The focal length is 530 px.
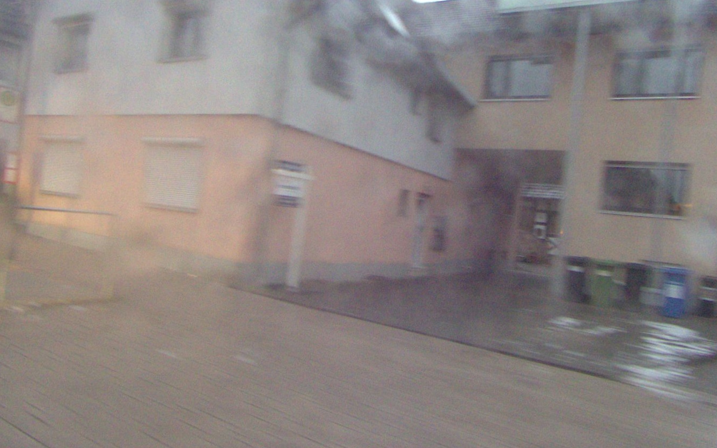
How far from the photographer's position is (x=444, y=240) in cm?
1585

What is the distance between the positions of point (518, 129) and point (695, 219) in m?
5.04

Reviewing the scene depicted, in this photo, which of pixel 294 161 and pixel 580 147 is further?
pixel 580 147

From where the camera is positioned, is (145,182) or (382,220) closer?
(145,182)

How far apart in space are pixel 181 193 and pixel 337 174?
10.1ft

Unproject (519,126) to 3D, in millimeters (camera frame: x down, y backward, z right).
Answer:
(-2685, -14944, 4610)

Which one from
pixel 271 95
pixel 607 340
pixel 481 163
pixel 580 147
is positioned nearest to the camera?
pixel 607 340

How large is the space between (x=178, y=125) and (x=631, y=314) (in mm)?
10063

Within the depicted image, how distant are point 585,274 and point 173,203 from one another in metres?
9.10

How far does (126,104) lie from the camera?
1101cm

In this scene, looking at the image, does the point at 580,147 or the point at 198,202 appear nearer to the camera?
the point at 198,202

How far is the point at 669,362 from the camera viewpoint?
6.72 metres

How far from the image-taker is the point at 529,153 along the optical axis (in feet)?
50.1

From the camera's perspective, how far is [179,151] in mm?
10101

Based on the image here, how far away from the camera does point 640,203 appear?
16403mm

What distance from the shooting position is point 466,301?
10392mm

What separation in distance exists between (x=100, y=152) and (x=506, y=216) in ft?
47.9

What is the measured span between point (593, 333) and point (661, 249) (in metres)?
6.08

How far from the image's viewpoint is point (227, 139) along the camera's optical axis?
947 cm

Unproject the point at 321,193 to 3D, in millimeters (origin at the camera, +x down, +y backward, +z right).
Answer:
(-584, -10777, -731)

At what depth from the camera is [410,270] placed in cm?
1416

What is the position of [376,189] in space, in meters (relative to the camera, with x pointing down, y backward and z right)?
(-0.78, -12.53, 0.43)

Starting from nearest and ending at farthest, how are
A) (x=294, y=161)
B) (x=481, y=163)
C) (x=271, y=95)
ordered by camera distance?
1. (x=271, y=95)
2. (x=294, y=161)
3. (x=481, y=163)
